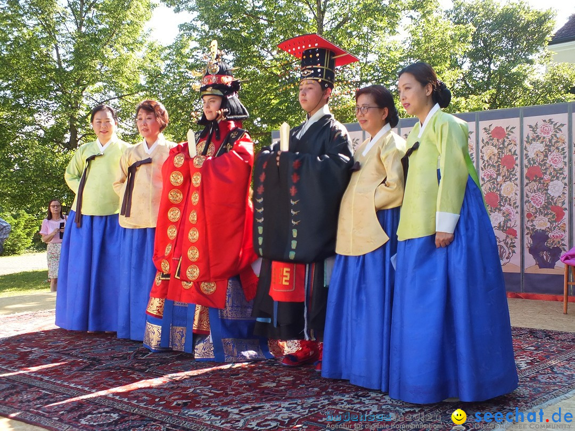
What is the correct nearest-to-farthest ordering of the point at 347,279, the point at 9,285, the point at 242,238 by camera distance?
the point at 347,279 → the point at 242,238 → the point at 9,285

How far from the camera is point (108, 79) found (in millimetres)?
12789

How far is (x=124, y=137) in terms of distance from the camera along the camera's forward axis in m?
12.7

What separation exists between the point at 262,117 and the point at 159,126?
7377mm

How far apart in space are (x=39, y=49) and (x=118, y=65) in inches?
66.1

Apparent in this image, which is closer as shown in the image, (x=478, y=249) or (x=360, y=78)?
(x=478, y=249)

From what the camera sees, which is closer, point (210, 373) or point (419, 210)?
point (419, 210)

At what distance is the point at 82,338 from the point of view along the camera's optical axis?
15.8 feet

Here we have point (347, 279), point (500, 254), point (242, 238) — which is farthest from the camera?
point (500, 254)

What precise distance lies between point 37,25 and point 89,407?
11.5 meters

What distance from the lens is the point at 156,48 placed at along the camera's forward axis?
14242mm

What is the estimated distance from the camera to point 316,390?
10.6ft

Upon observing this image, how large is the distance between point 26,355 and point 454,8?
75.2 feet

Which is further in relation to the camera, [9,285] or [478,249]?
[9,285]

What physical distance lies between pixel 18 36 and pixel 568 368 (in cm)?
1180

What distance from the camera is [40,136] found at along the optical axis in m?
12.2

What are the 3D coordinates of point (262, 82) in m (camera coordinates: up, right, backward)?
(2.82, -0.54, -12.05)

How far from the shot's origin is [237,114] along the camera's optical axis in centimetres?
430

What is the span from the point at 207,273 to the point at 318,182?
1086 mm

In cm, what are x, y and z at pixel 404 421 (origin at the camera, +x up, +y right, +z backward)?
(-97, 55, -268)

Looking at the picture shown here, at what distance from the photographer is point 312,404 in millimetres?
2953

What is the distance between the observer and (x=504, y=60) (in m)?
21.8

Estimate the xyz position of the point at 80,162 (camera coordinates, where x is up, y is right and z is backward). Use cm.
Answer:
(50, -192, -528)
